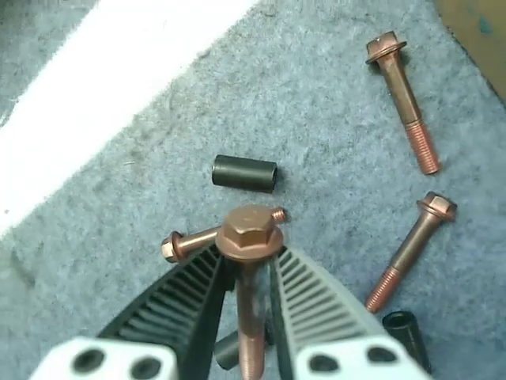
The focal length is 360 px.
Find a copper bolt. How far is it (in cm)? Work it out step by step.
Position in the image: (383, 49)
Endpoints: (381, 34), (413, 149)
Size in the image = √((413 - 381)² + (149 - 34)²) = 119 px
Real size ≈ 6.0 cm
Depth = focal length × real size / size in the image = 360 × 6.0 / 119 = 18.2 cm
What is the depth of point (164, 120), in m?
0.215
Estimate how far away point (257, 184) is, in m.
0.195
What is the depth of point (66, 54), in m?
0.220
